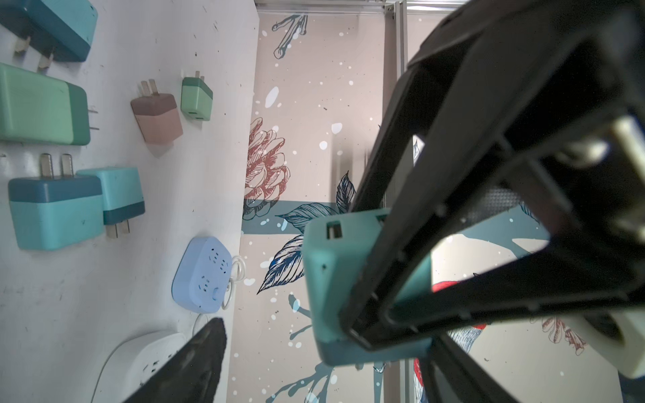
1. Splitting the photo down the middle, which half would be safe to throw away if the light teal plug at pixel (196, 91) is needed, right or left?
right
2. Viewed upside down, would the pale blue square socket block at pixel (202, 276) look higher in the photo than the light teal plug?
yes
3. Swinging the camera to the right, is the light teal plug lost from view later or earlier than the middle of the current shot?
earlier
